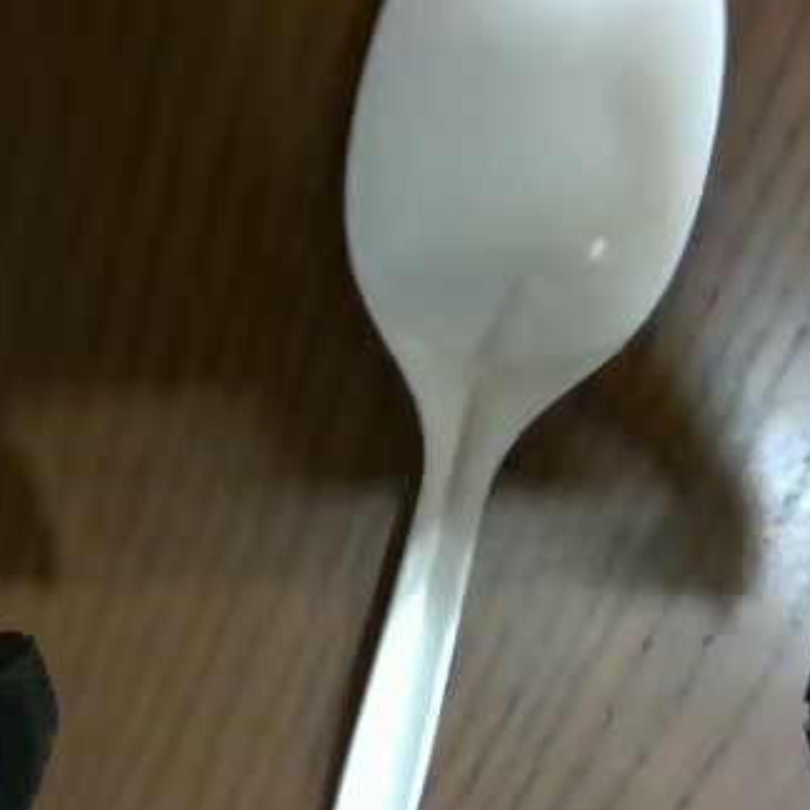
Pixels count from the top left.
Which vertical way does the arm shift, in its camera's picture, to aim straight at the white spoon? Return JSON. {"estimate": "up"}
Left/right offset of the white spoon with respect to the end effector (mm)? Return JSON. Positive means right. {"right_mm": 13}
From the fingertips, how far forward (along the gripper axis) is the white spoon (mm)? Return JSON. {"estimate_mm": 18}
